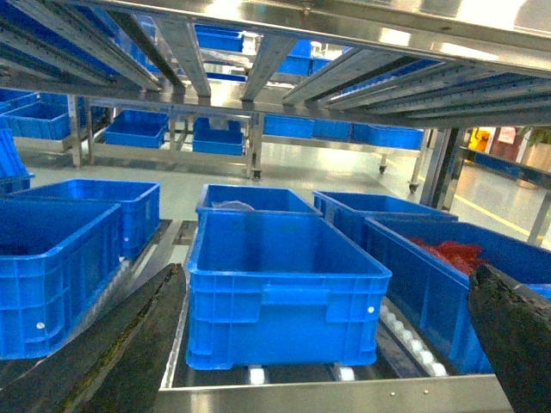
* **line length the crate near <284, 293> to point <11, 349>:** 41 cm.
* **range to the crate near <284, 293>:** 51 cm.
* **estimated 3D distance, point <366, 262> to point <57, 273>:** 52 cm.
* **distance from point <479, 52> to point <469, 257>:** 72 cm.
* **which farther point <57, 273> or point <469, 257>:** Point <469, 257>.
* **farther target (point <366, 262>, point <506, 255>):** Point <506, 255>.
